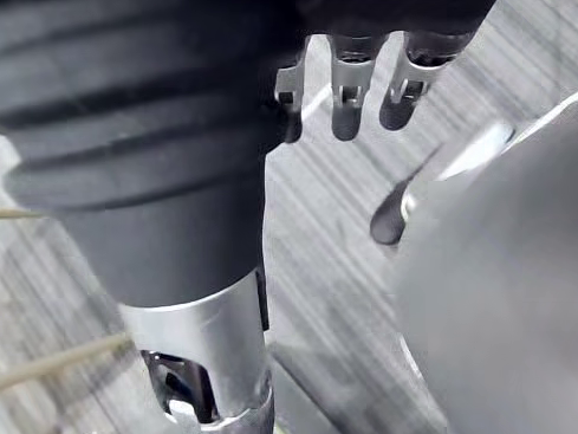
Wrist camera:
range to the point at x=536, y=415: 3.8 in
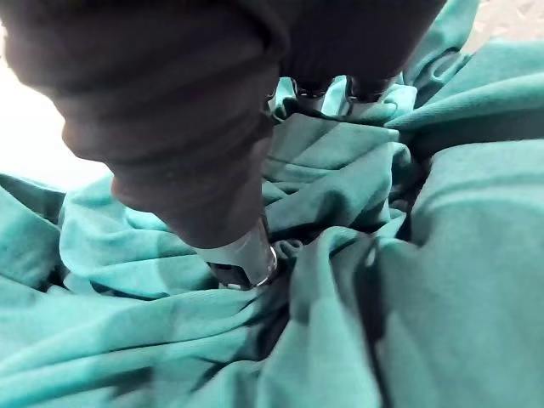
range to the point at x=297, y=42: 2.6 in
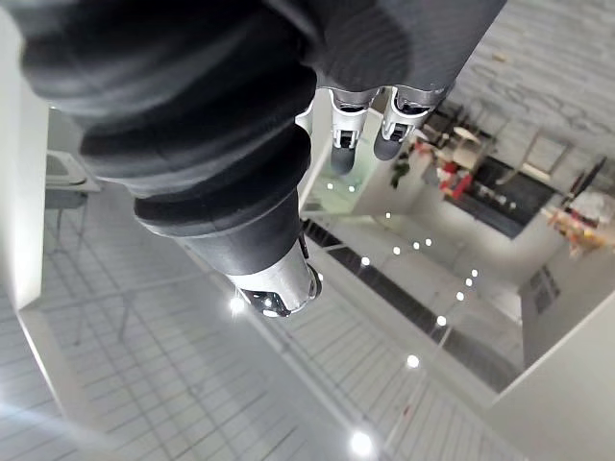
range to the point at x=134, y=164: 2.4 in
